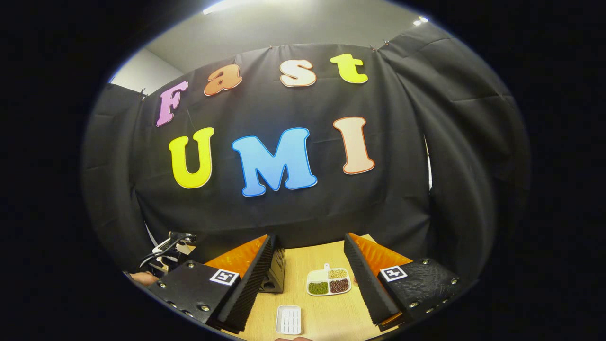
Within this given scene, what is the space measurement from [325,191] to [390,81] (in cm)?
76.8

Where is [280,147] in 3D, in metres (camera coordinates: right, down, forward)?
(-0.095, -0.125, 0.612)

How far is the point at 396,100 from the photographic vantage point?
59.0cm

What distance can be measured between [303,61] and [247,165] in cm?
67.6

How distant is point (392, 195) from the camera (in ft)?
2.09

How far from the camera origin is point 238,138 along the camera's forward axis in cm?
59.2

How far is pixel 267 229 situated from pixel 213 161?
1.382 feet

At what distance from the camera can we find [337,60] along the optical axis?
0.60 meters

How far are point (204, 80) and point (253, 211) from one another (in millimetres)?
850

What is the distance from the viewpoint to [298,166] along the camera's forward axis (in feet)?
2.04

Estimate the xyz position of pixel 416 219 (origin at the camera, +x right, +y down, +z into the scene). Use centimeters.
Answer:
(59.1, 27.2, 59.4)

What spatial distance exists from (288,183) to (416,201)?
654 mm

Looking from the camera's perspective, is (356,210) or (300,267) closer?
(300,267)

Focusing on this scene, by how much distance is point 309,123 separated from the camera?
2.019ft

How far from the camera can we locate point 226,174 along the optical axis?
0.60 m

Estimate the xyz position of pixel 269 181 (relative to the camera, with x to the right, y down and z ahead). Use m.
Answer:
(-0.142, 0.037, 0.616)

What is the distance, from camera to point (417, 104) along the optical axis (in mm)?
526

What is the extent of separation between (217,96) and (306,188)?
0.67 meters

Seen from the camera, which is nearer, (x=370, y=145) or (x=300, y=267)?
(x=300, y=267)

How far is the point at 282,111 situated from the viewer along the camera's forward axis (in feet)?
1.98
